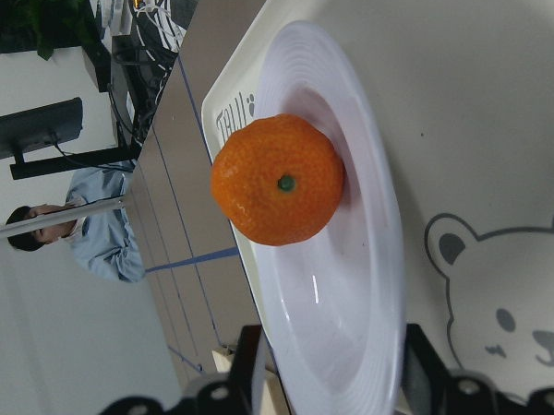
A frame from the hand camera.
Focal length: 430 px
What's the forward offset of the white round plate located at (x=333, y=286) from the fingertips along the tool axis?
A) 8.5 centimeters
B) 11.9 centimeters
B
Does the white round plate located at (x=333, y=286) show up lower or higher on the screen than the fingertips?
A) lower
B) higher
B
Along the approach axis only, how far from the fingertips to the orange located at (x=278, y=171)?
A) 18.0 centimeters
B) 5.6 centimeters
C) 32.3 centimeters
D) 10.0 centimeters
B
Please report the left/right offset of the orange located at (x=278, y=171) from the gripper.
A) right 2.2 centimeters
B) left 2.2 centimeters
B
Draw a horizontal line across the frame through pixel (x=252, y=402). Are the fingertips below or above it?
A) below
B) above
B
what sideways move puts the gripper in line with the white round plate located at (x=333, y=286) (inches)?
right 0.4 inches
